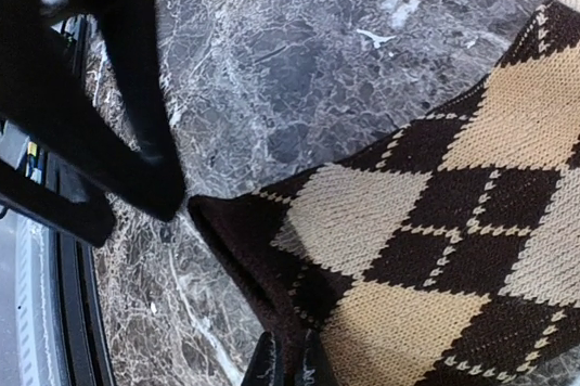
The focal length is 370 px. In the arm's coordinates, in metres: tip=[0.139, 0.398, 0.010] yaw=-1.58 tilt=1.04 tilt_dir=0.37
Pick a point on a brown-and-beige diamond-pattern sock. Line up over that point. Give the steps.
Brown-and-beige diamond-pattern sock: at (451, 256)
Where the gripper would land: (301, 348)
Offset right in the image ≈ 0.047 m
Offset up in the image ≈ 0.020 m
Image right, in the arm's axes = (cos(yaw), sin(yaw)) = (cos(-1.58), sin(-1.58)) = (-0.009, -1.000)
Image up, in the arm's axes = (-sin(yaw), cos(yaw)) = (1.000, -0.009)
Move = offset right × image right + offset up × image up = 0.047 × (-0.009, -1.000) + 0.020 × (1.000, -0.009) = (0.020, -0.047) m
New position = tip + move = (0.139, 0.398) + (0.020, -0.047) = (0.159, 0.351) m
Length of the move = √(0.020² + (-0.047)²) = 0.051 m
Lined up already (within 0.02 m)? 0.051 ≥ 0.02, so no
